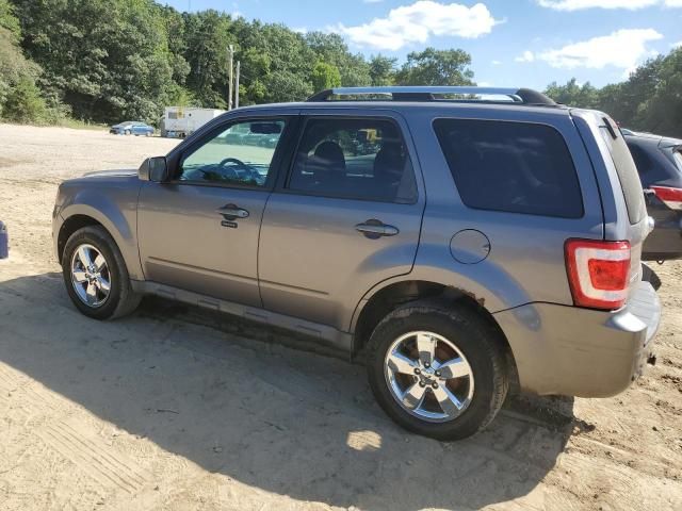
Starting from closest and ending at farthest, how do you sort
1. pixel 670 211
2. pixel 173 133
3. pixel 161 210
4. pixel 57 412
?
pixel 57 412
pixel 161 210
pixel 670 211
pixel 173 133

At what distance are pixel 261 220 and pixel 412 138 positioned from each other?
3.66 ft

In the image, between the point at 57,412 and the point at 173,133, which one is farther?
the point at 173,133

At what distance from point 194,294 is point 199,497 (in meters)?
1.75

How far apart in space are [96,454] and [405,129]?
7.97 ft

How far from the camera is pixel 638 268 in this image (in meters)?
3.12

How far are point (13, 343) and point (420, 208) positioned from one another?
317cm

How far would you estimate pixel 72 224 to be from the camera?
4809 mm

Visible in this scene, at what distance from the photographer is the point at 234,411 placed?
11.2ft

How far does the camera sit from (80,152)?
21.0m

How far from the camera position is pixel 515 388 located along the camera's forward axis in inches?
124

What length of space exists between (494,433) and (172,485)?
71.5 inches

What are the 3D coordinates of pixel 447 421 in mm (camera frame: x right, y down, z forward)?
(588, 919, 3123)

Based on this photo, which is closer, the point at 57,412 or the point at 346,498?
the point at 346,498

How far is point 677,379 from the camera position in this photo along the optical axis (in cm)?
418

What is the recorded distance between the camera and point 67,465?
9.26 feet

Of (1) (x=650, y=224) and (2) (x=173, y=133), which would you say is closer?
(1) (x=650, y=224)

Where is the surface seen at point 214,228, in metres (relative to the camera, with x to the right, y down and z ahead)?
(-0.87, -0.19, 3.88)

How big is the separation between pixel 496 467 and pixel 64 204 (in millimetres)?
3905

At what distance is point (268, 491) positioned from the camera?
2.72 metres

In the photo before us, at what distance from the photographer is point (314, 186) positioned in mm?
3547

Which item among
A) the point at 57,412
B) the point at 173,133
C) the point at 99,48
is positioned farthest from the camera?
the point at 99,48

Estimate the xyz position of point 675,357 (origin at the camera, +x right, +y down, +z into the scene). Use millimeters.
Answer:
(2708, 825, 4562)
